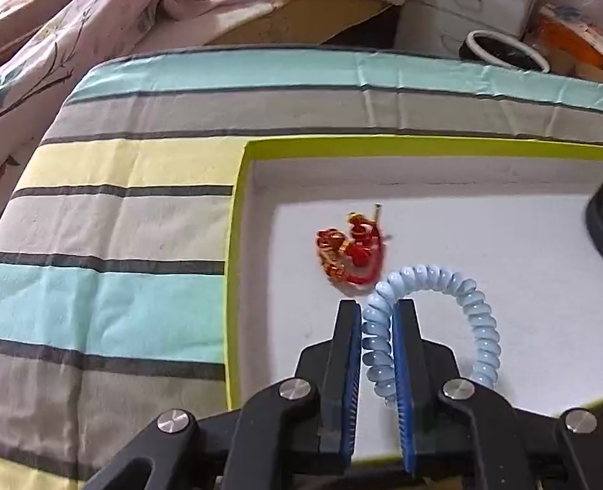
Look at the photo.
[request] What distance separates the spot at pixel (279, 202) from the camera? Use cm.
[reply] 21.5 cm
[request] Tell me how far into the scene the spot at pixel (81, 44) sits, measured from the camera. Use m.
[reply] 0.422 m
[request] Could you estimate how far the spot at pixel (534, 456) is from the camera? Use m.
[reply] 0.059 m
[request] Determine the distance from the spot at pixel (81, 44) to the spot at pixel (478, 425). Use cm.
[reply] 56.9 cm
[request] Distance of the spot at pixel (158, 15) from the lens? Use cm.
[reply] 58.0 cm
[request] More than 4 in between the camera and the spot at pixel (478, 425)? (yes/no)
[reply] no
